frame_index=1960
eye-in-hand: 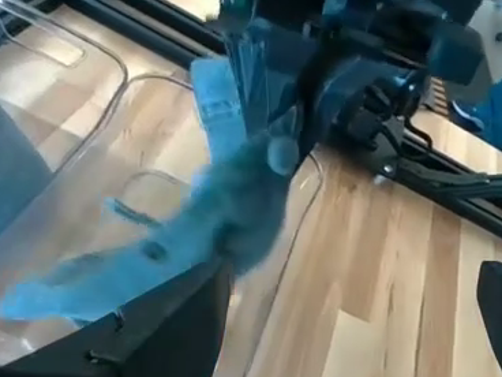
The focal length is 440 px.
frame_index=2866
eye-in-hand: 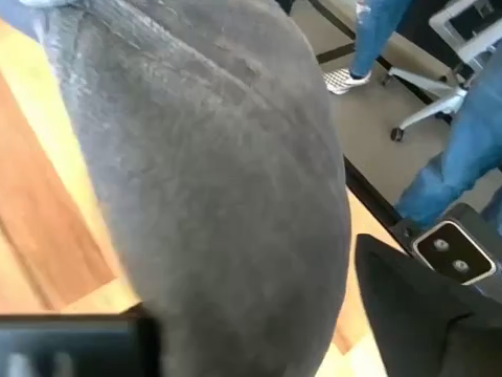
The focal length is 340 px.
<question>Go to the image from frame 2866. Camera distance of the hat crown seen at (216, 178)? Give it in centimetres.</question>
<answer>8.1</answer>
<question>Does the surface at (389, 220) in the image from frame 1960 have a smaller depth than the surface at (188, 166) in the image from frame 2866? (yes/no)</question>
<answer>no</answer>
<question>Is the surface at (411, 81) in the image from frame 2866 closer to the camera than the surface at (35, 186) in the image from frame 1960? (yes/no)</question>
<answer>no</answer>
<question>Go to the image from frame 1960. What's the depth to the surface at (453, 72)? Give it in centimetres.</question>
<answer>21.3</answer>
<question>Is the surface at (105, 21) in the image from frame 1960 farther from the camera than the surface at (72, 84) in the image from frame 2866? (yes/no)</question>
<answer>yes</answer>
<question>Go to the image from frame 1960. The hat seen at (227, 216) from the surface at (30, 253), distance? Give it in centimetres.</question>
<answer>22.3</answer>
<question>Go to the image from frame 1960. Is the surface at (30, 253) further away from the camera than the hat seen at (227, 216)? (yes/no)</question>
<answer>yes</answer>
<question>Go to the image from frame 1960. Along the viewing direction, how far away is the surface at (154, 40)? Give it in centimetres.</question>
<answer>53.8</answer>
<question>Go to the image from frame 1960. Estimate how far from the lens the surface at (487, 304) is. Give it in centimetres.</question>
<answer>9.4</answer>
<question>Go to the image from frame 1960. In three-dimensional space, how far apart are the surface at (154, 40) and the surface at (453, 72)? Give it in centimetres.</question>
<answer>40.3</answer>
